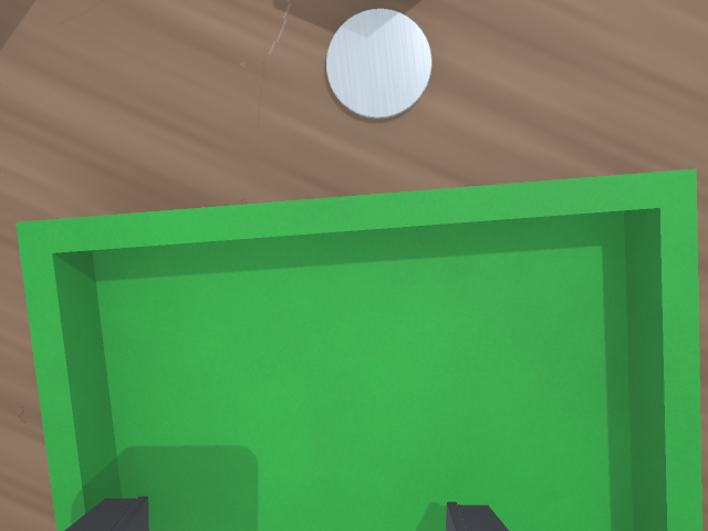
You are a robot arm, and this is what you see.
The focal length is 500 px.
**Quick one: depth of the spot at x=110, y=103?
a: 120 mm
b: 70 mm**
a: 120 mm

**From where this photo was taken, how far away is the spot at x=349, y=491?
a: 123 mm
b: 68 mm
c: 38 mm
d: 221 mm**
a: 123 mm

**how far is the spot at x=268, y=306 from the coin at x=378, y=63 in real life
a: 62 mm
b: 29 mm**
a: 62 mm

